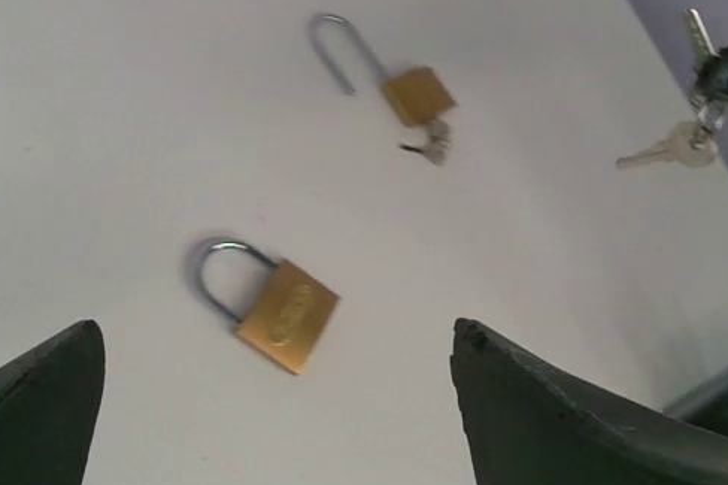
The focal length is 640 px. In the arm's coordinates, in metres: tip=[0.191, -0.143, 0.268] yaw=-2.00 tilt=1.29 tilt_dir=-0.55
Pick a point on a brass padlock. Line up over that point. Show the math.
Brass padlock: pixel (282, 323)
Where the gripper would land: (119, 448)
Gap right in the picture ≈ 0.098 m
Gap up in the picture ≈ 0.082 m
Picture right, in the arm's axes = (cos(yaw), sin(yaw)) = (cos(-2.00), sin(-2.00)) = (-0.416, -0.909)
Picture up, in the arm's axes = (-sin(yaw), cos(yaw)) = (0.909, -0.416)
Move = gap right · picture right + gap up · picture up = 0.098 · (-0.416, -0.909) + 0.082 · (0.909, -0.416) = (0.034, -0.123) m
Goal = tip + move = (0.191, -0.143) + (0.034, -0.123) = (0.225, -0.266) m
Length of the move = √(0.034² + (-0.123)²) = 0.128 m
Lined up already (within 0.02 m)? 0.128 ≥ 0.02, so no
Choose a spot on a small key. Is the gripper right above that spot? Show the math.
Small key: pixel (686, 149)
Where the gripper would land: (119, 448)
Gap right in the picture ≈ 0.186 m
Gap up in the picture ≈ 0.098 m
Picture right, in the arm's axes = (cos(yaw), sin(yaw)) = (cos(-2.00), sin(-2.00)) = (-0.416, -0.909)
Picture up, in the arm's axes = (-sin(yaw), cos(yaw)) = (0.909, -0.416)
Move = gap right · picture right + gap up · picture up = 0.186 · (-0.416, -0.909) + 0.098 · (0.909, -0.416) = (0.012, -0.210) m
Goal = tip + move = (0.191, -0.143) + (0.012, -0.210) = (0.203, -0.353) m
Length of the move = √(0.012² + (-0.210)²) = 0.210 m
Lined up (within 0.02 m)? 0.210 ≥ 0.02, so no
